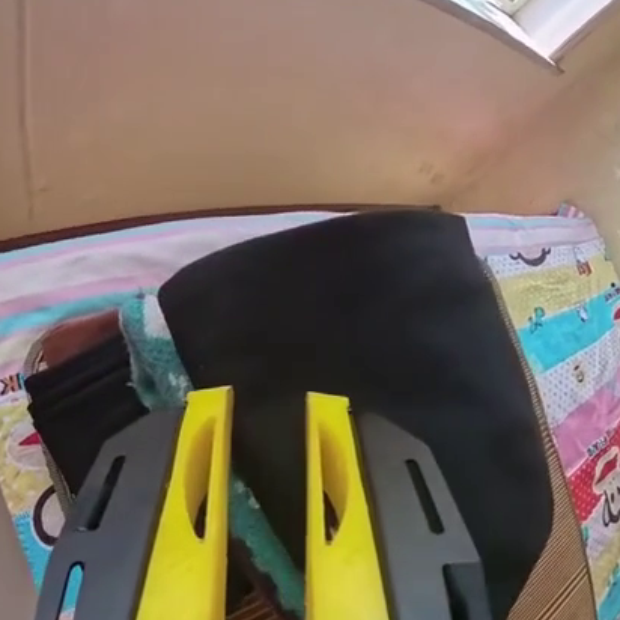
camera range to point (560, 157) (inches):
58.0
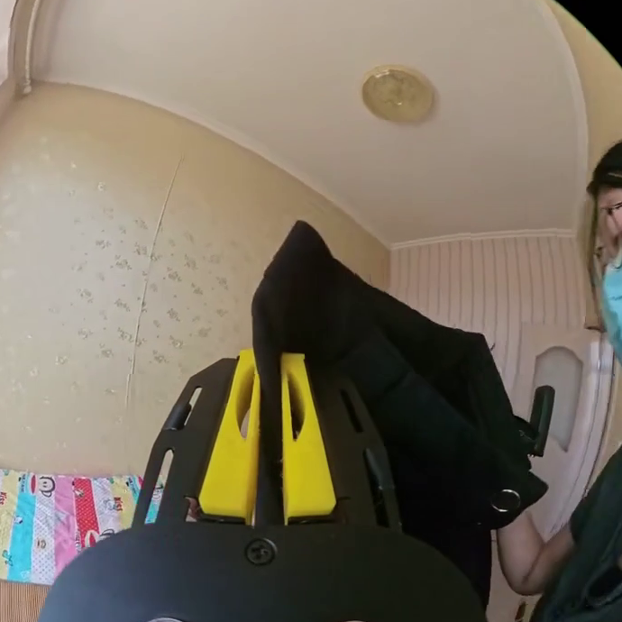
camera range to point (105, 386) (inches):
37.9
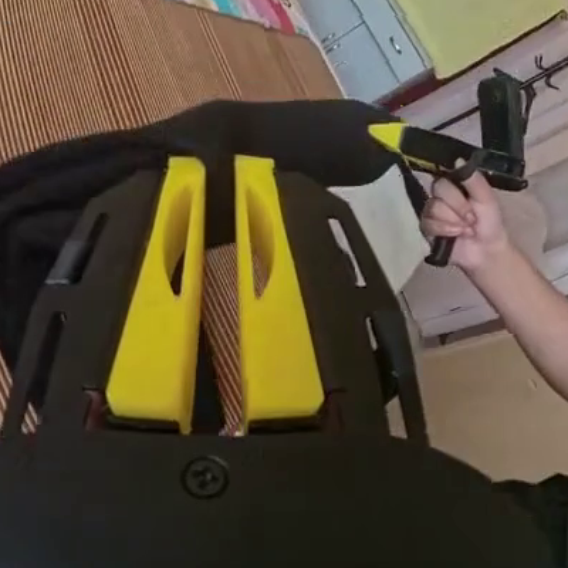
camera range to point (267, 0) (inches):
42.6
